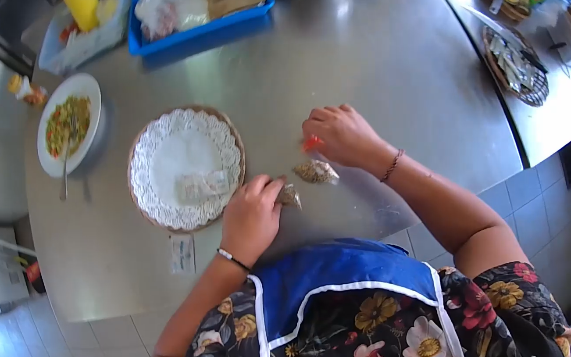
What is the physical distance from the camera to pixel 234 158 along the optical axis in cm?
43.9

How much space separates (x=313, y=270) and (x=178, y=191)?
0.288m

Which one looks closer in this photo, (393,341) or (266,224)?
(393,341)

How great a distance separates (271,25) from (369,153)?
0.402m

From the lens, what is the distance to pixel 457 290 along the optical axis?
18.8cm

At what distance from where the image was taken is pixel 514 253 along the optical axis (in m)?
0.211

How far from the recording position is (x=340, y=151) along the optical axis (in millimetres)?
379

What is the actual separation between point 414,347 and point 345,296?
8.1 cm

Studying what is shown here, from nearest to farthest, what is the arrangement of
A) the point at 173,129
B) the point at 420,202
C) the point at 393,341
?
1. the point at 393,341
2. the point at 420,202
3. the point at 173,129

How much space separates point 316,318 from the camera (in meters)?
0.222

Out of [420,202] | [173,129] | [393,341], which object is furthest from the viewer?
[173,129]

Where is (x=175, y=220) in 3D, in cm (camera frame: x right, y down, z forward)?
(-18.8, 7.0, 42.9)

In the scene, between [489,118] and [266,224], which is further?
[489,118]

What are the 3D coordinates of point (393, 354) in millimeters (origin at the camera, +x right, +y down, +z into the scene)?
(79, 139, 167)

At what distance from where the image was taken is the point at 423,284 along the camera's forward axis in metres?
0.202

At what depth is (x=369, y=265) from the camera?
8.67 inches

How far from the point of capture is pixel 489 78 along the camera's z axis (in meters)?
0.490

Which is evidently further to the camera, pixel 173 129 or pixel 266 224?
pixel 173 129

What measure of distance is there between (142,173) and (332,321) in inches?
15.60

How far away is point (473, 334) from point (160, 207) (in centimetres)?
46.3

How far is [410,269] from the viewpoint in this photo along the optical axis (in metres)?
0.222

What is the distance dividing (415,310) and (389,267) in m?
0.048

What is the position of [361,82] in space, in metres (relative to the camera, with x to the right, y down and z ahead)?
(0.190, -0.249, 0.651)
